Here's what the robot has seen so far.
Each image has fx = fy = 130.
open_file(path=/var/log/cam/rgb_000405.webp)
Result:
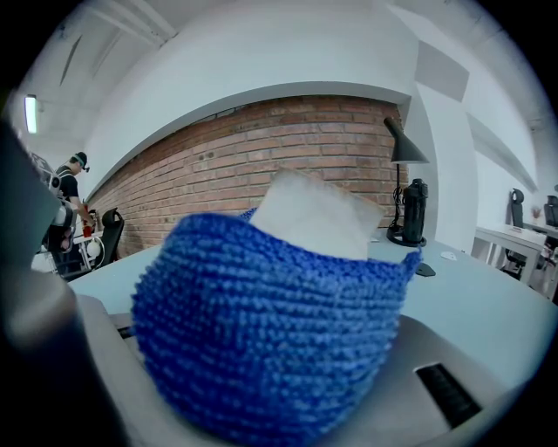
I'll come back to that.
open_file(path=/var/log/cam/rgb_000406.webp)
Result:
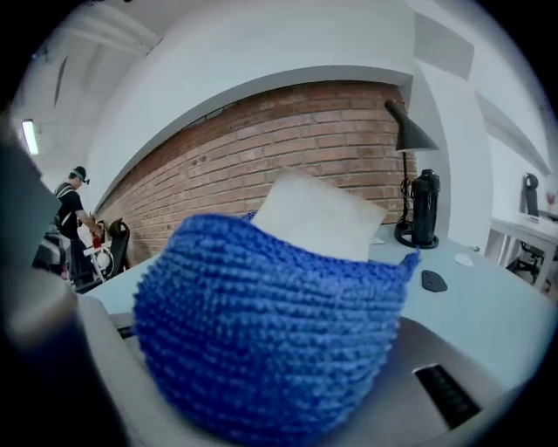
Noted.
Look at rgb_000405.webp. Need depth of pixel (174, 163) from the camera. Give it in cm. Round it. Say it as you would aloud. seventy-one centimetres
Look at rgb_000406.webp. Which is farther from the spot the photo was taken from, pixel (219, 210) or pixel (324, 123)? pixel (219, 210)
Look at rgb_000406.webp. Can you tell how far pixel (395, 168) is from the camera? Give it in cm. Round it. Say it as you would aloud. forty-three centimetres
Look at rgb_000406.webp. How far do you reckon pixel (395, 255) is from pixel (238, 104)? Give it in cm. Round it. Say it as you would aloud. eighty-eight centimetres
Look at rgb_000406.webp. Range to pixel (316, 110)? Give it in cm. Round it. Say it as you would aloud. forty-six centimetres
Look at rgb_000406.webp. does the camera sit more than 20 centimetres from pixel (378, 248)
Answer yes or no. yes
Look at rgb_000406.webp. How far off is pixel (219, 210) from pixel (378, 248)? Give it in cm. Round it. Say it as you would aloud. seventy-one centimetres
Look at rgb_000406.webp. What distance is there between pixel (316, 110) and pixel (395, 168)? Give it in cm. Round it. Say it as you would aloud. forty-two centimetres
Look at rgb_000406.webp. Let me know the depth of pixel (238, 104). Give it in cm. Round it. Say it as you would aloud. fifty-two centimetres
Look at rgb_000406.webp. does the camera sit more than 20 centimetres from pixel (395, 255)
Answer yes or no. yes
